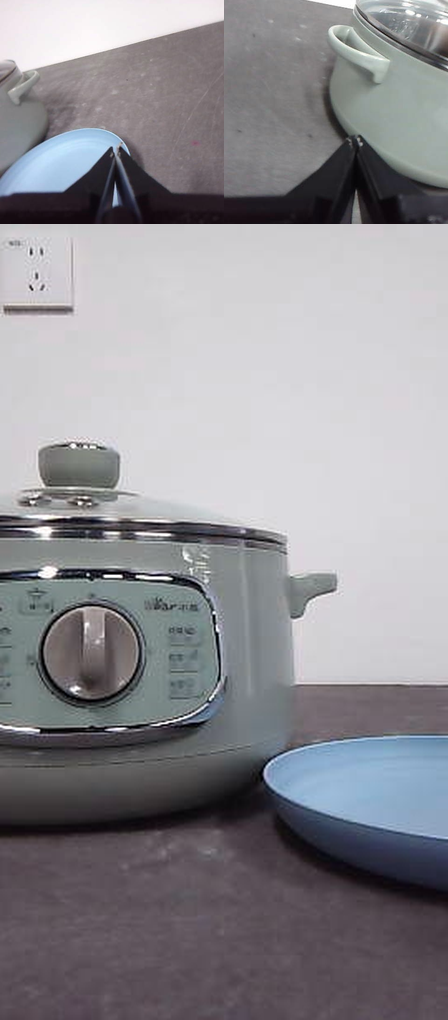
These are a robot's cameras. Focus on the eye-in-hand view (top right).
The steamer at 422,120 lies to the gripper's right.
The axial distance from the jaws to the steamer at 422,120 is 9.0 cm.
